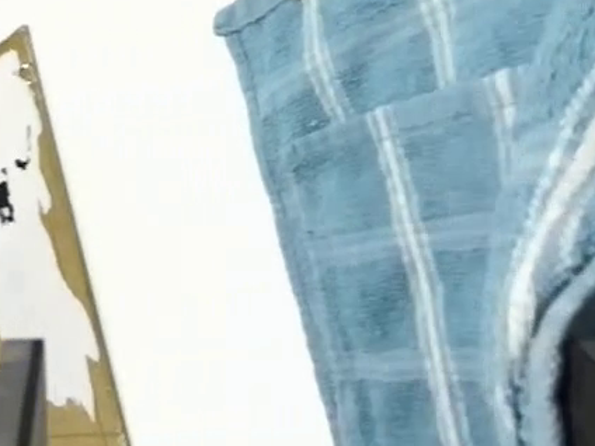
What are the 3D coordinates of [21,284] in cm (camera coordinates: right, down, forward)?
(-19.4, 4.3, 65.6)

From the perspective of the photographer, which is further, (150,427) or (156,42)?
(150,427)

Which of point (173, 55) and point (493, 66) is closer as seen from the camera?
point (493, 66)

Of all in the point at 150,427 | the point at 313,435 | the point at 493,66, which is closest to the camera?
the point at 493,66

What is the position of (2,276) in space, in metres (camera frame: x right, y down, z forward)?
(-0.215, 0.039, 0.677)

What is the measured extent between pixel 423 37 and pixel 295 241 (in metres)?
0.114

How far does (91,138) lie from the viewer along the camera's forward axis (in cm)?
56.2

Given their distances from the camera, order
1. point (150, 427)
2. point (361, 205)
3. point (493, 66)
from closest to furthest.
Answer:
point (493, 66), point (361, 205), point (150, 427)

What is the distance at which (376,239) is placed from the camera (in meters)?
0.402

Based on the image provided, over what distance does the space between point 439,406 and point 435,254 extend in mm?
60

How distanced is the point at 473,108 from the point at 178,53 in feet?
0.604

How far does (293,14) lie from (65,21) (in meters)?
0.195

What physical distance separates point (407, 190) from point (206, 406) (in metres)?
0.194

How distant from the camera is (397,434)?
1.350 feet

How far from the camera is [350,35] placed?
1.308 ft

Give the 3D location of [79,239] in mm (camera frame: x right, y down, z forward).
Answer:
(-137, 10, 591)

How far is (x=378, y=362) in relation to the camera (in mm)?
413

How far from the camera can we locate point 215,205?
486 mm

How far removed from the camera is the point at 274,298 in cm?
46.5

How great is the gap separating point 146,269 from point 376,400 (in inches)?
6.99

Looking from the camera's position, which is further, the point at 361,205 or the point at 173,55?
the point at 173,55

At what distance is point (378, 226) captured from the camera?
401mm

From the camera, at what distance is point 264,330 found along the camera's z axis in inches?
18.69
